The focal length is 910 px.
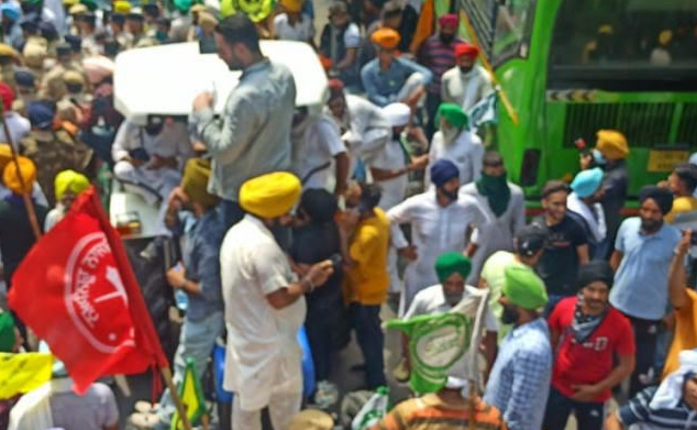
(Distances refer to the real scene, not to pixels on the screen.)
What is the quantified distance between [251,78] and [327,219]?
36.4 inches

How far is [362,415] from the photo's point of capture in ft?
16.8

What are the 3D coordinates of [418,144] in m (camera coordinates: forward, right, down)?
(8.52, 0.65, -0.66)

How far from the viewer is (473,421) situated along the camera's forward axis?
4.23 metres

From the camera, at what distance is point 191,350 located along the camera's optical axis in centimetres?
547

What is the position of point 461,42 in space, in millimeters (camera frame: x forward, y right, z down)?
(9922, 1229, -1882)

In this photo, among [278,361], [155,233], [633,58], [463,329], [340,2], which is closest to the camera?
[463,329]

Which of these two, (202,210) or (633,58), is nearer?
(202,210)

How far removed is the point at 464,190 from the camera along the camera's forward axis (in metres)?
6.30

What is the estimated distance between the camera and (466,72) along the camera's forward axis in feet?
27.8

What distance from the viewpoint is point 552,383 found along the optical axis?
5123 millimetres

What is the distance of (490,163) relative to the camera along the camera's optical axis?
6.17 m

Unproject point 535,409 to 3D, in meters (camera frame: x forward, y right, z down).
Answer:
(4.74, 0.98, 1.01)

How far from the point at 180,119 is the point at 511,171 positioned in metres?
2.97

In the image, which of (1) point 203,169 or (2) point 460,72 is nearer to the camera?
(1) point 203,169

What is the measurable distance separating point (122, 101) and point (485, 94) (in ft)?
12.0

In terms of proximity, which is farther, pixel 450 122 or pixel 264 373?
pixel 450 122

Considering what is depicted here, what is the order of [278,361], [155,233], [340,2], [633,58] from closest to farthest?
1. [278,361]
2. [155,233]
3. [633,58]
4. [340,2]

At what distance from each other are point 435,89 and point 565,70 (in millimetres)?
2443

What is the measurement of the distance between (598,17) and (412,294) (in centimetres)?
277

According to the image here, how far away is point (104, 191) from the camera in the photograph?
761 cm

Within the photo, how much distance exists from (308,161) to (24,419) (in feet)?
8.67

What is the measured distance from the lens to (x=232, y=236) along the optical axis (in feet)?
15.6
